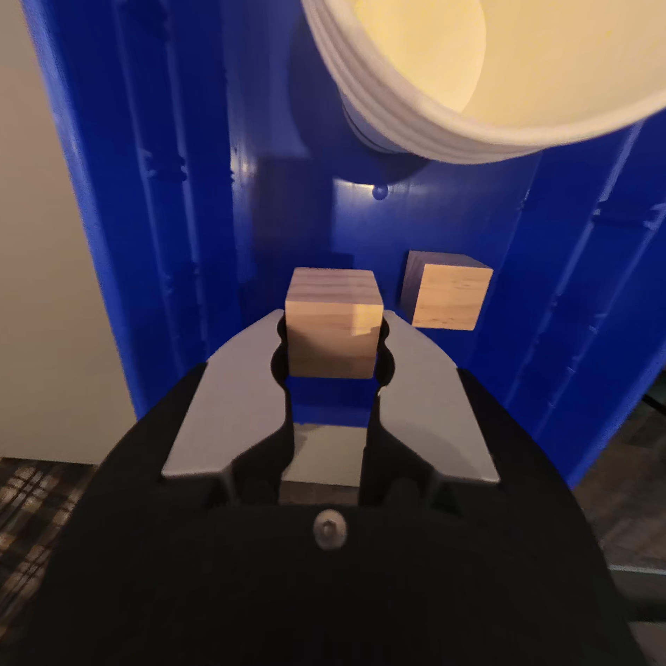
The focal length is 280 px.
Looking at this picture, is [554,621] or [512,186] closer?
[554,621]

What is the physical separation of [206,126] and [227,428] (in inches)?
5.79

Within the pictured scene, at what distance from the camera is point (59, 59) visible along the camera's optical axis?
73 mm

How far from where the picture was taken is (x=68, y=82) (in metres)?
0.076

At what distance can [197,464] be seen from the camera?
62 millimetres

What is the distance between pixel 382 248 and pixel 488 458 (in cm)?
15.2

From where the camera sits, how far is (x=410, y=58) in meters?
0.123

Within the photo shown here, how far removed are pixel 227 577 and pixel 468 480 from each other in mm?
49

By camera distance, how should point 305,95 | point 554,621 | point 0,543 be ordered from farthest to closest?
point 0,543 → point 305,95 → point 554,621

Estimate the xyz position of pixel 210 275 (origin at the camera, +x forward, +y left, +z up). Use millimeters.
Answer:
(161, 70, 32)

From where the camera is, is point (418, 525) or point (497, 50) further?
point (497, 50)

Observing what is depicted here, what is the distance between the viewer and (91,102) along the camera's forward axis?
0.083m

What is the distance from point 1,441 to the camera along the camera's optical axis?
0.888ft

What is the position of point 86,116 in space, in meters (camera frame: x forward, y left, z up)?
(0.082, 0.072, 0.063)

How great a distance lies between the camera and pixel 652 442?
1.293m

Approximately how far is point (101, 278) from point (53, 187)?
14.1 cm

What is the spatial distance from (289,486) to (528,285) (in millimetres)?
947

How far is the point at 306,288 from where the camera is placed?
0.390ft

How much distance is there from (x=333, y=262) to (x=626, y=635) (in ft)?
0.604

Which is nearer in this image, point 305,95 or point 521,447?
point 521,447

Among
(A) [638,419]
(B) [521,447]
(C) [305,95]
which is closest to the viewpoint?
(B) [521,447]

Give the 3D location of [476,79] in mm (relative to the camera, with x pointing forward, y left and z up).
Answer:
(126, -63, 112)

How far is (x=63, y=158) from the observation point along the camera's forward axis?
17.0 centimetres
